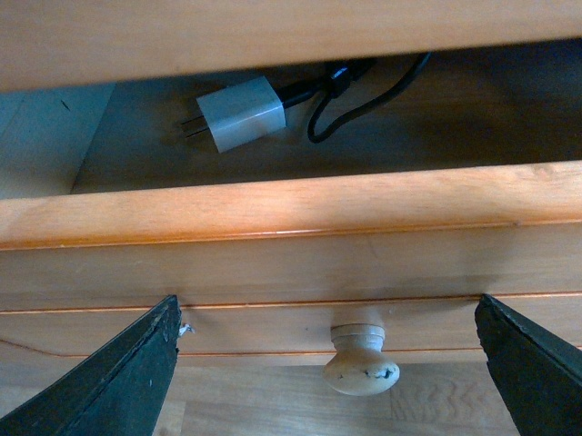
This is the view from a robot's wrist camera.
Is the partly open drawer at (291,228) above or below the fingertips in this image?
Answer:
In the image, the partly open drawer at (291,228) is above the fingertips.
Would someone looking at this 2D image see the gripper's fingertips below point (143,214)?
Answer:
Yes.
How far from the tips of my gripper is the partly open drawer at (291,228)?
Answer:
The partly open drawer at (291,228) is 3.7 cm away.
